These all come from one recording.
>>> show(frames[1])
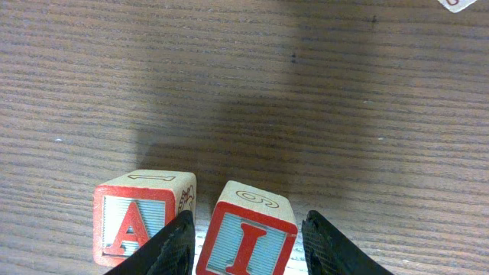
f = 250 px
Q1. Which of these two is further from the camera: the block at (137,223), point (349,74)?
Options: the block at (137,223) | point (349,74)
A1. point (349,74)

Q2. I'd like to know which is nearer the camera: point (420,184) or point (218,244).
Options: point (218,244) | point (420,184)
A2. point (218,244)

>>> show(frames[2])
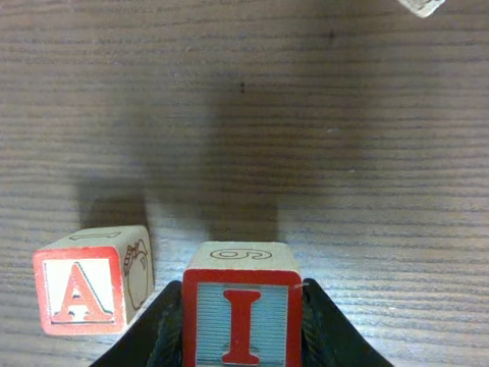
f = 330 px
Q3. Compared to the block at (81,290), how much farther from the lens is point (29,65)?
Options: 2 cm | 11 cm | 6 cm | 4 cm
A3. 2 cm

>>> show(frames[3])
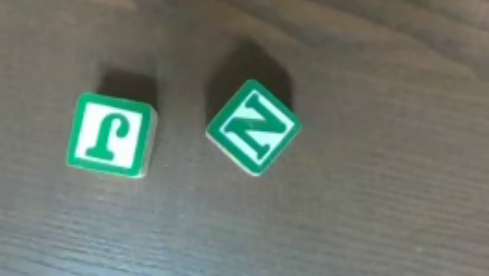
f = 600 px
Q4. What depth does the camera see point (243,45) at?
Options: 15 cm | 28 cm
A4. 28 cm

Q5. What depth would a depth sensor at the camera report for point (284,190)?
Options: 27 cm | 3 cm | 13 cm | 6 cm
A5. 27 cm

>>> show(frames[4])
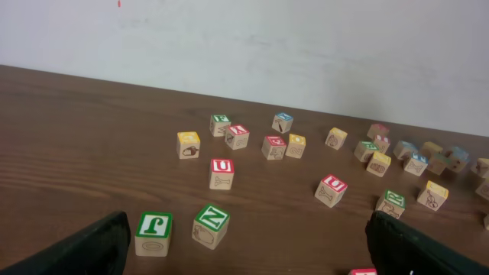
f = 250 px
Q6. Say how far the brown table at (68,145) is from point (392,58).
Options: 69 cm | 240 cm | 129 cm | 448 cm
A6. 69 cm

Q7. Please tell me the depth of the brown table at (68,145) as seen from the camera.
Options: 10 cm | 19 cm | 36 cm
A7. 36 cm

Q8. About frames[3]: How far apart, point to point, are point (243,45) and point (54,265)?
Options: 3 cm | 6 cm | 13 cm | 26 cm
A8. 13 cm

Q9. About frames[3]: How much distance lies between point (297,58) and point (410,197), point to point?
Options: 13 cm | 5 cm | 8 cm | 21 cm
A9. 8 cm

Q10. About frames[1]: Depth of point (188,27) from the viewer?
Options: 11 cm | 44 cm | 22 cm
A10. 11 cm

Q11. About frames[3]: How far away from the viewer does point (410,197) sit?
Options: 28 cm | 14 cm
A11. 28 cm

